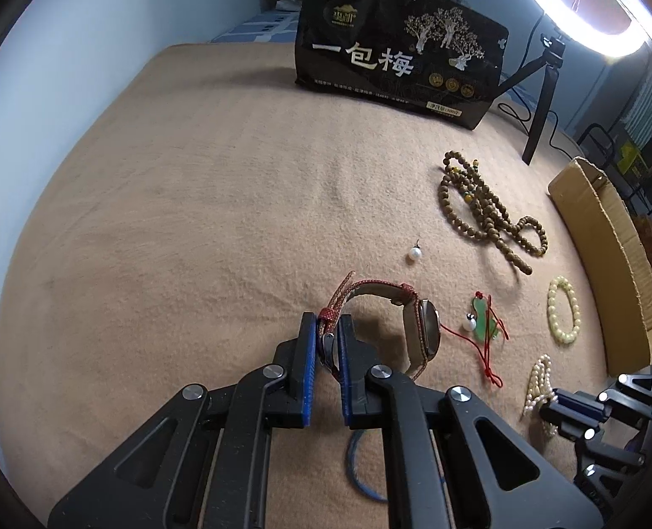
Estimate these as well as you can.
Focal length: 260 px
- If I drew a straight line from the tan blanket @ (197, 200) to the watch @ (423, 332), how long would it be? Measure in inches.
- 6.4 inches.
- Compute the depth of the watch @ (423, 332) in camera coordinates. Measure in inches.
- 4.4 inches.
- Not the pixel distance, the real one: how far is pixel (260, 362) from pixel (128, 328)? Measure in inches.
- 3.4 inches.
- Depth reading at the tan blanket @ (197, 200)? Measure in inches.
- 6.4 inches.
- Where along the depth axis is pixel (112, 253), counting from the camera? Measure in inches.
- 5.4 inches.
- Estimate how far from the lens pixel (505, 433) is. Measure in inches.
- 1.8 inches.
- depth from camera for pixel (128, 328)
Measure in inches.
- 4.7 inches.
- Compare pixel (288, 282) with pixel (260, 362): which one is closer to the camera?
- Pixel (260, 362).
